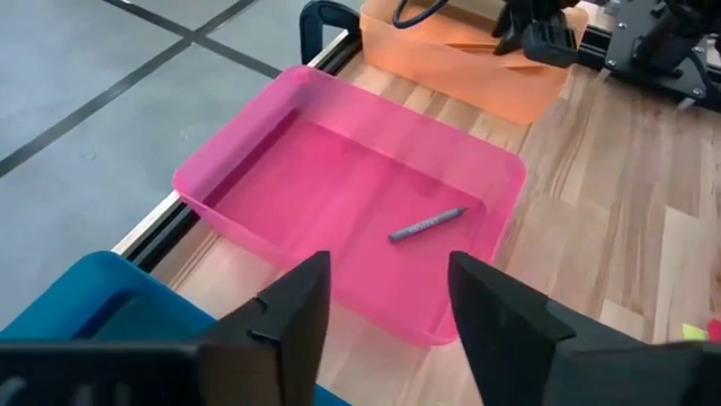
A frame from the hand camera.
Lateral shift needed to align the end effector with the grey crayon?
A) left by 5 cm
B) right by 5 cm
Answer: B)
would 10 cm of forward travel leave the gripper short of the grey crayon
A) No
B) Yes
Answer: B)
